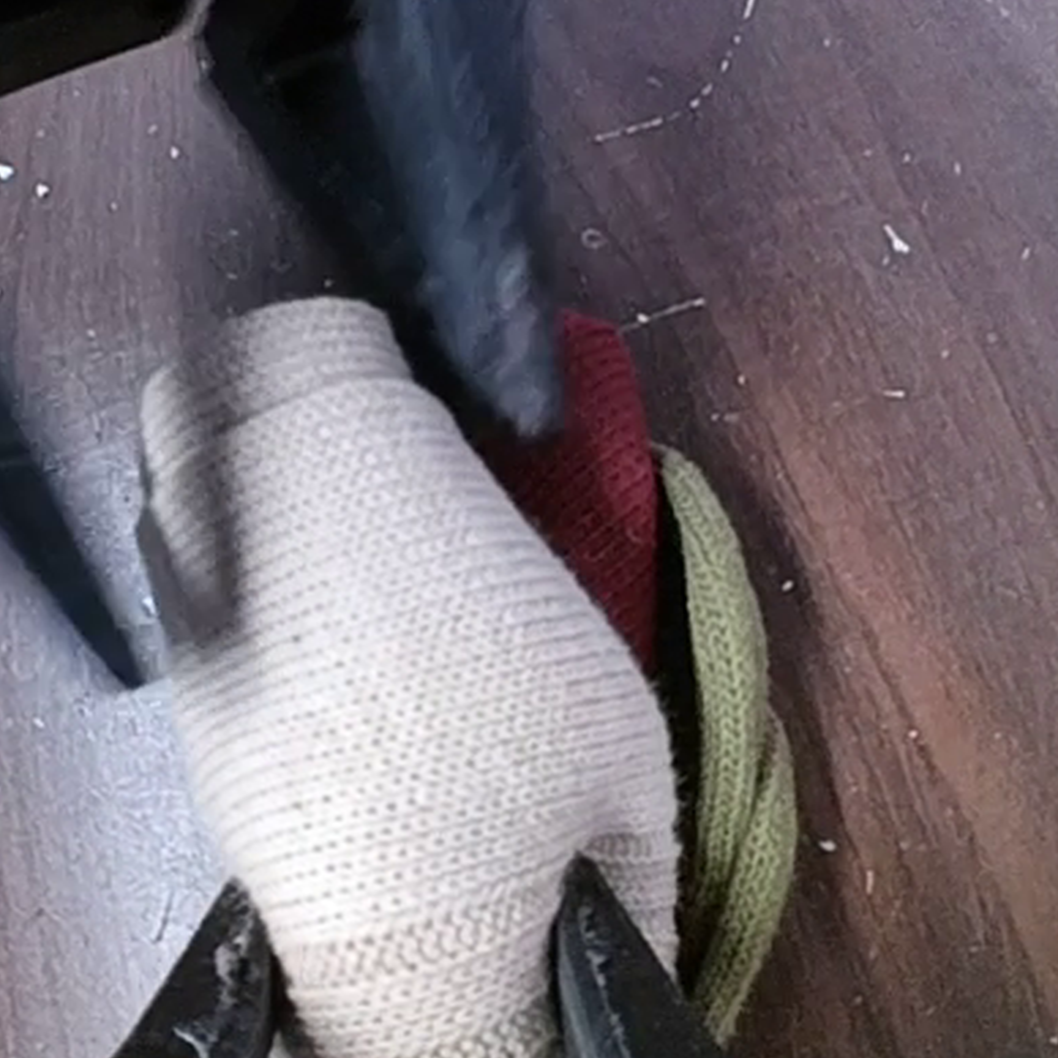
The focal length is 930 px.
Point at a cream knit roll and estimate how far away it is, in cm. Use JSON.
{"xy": [418, 718], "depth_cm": 7.2}
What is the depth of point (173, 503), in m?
0.087
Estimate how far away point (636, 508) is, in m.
0.107
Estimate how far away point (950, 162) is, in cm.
13.5
